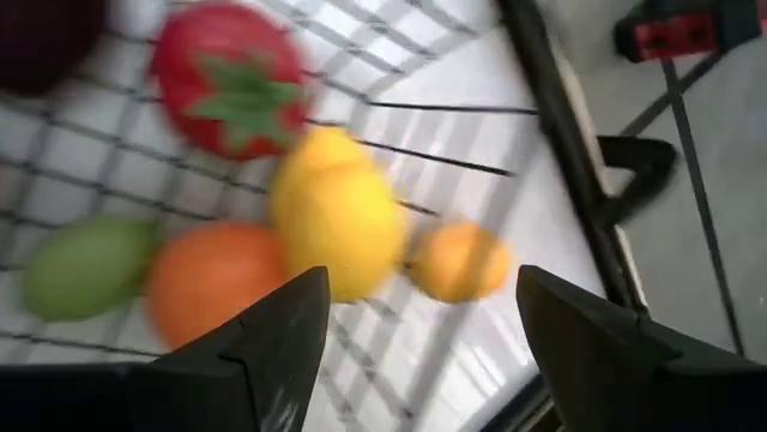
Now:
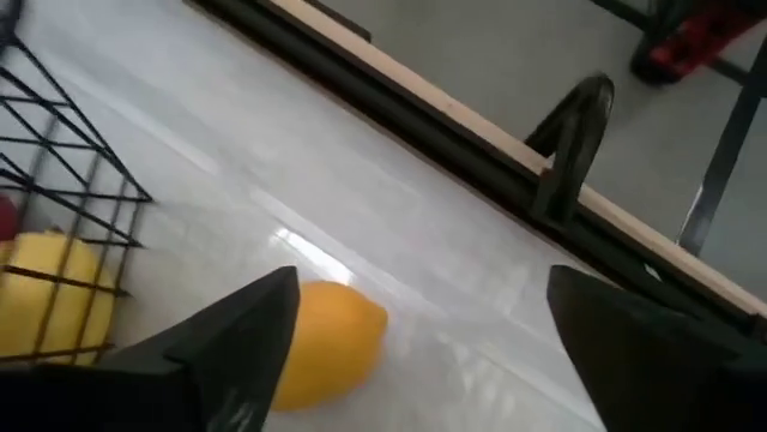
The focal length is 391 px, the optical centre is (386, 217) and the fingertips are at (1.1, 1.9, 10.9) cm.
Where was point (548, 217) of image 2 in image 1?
[600, 228]
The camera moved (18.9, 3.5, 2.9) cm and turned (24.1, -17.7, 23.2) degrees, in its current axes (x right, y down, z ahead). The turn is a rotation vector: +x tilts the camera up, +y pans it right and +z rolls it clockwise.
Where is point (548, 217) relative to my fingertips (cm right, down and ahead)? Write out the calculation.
In image 1: (600, 228)
Lens distortion: small
With the camera's turn undone = (600, 228) rotated by (-24.1, 17.7, -23.2) degrees = (836, 277)
Shift in x = 836 - 548 = 288 px
Pixels from centre = 836 - 386 = 450 px
Depth = (focal length · move right - pixels from centre · move ahead) / shift = (391 · 18.9 - 450 · 2.9) / 288 = (7389.9 - 1305) / 288 = 6084.9 / 288 = 21.1 cm
Right of the camera = (x - centre x) · depth / focal length = (548 - 386) · 21.1 / 391 = 8.7 cm
Down from the camera = (y - centre y) · depth / focal length = (217 - 217) · 21.1 / 391 = 0.0 cm
Offset = (right, down, depth) - fingertips = (8.7, 0.0, 21.1) - (1.1, 1.9, 10.9) = (7.6, -1.9, 10.2) cm
Between the fingers? no
